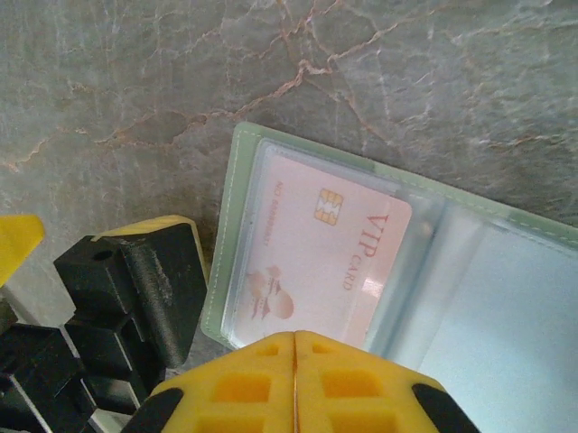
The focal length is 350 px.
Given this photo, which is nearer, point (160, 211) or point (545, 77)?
point (545, 77)

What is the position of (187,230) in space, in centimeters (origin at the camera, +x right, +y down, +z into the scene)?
(-4.4, 0.7, 14.7)

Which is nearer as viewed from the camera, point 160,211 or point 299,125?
point 299,125

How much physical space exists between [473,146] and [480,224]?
0.024 metres

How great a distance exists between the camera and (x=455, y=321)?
11.5 centimetres

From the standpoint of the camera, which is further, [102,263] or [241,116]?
[241,116]

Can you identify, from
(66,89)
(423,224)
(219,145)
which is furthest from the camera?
(66,89)

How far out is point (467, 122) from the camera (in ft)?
0.346

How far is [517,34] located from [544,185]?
0.138 feet

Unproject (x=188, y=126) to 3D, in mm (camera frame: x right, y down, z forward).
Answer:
(-50, -42, 170)

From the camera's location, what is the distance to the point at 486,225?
0.107m

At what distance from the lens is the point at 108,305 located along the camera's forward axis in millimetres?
115

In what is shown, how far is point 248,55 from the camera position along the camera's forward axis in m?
0.145

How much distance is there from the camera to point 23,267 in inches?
12.08

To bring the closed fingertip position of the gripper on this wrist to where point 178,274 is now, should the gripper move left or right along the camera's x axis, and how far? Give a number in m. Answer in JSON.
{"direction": "left", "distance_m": 0.045}

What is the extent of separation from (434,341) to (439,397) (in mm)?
66

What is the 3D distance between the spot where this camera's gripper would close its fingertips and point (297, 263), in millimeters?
45

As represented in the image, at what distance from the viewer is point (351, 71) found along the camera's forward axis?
0.122 metres

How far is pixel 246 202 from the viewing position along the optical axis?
156 mm

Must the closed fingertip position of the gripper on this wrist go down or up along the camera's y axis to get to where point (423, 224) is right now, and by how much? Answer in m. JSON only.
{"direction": "up", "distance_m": 0.032}

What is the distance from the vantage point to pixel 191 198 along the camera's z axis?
0.176m

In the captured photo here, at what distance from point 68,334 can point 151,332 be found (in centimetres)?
2.7

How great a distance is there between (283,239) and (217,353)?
0.085 metres

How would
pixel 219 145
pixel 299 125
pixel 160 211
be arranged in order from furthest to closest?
pixel 160 211 → pixel 219 145 → pixel 299 125

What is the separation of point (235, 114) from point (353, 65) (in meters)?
0.056

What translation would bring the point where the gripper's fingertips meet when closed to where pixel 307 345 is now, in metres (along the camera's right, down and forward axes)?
(0.003, -0.005, -0.013)

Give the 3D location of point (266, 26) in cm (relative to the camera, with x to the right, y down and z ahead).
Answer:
(-1.0, -7.4, 13.8)
